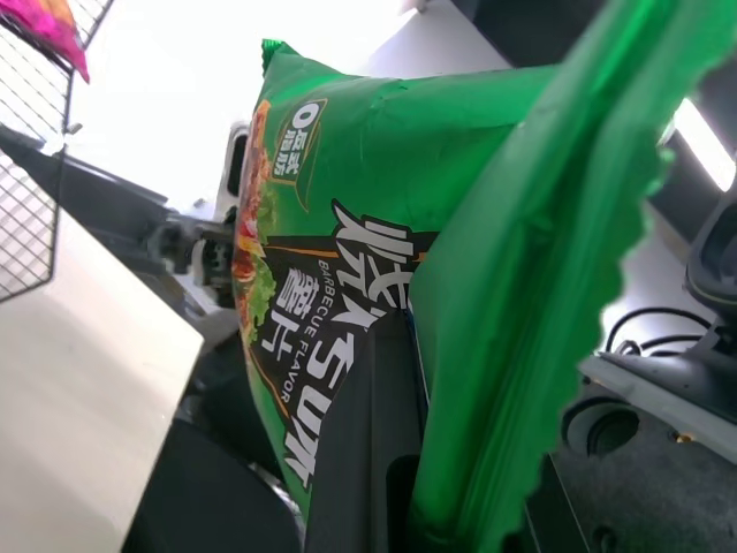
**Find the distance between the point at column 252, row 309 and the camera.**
153 mm

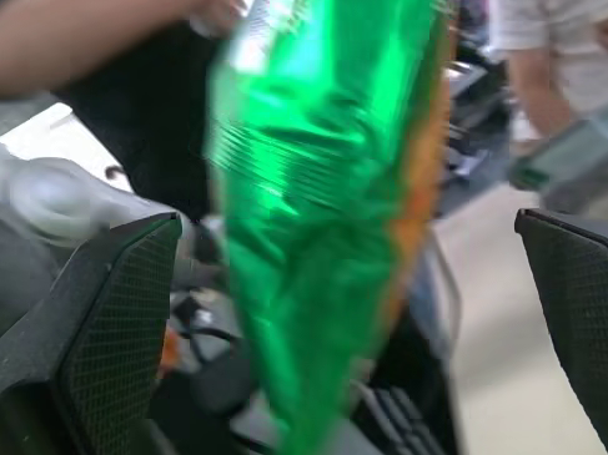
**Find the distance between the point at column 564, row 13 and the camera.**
840 mm

